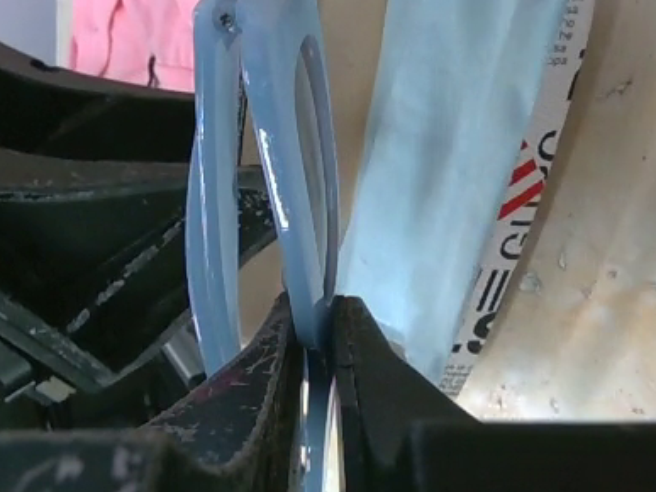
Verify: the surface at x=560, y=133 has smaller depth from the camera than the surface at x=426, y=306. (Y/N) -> Y
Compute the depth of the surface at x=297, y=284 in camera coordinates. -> 0.11 metres
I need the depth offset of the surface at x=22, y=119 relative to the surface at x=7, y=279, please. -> 0.03 metres
